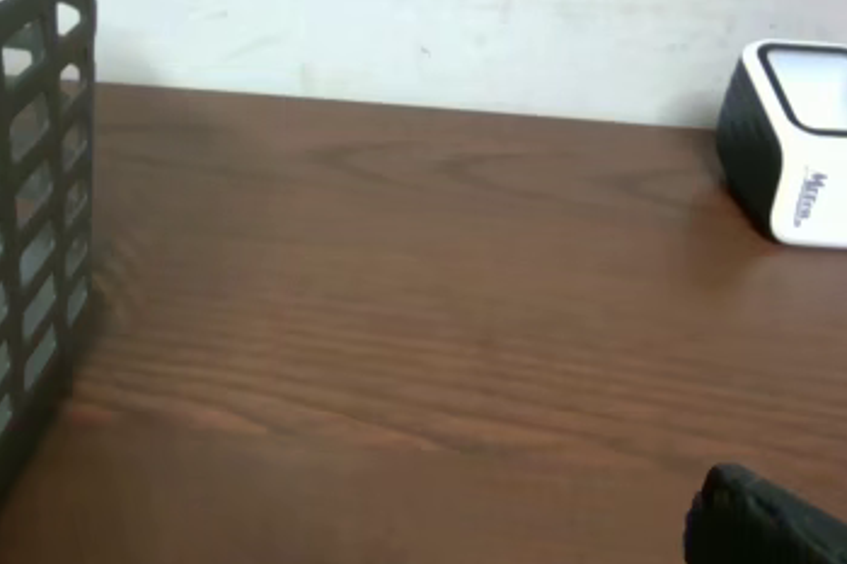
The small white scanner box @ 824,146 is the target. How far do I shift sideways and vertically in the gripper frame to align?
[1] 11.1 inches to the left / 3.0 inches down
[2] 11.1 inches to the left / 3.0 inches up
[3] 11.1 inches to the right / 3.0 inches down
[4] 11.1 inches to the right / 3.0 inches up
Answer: [3]
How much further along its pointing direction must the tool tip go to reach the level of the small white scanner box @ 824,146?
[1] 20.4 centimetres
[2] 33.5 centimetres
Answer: [2]
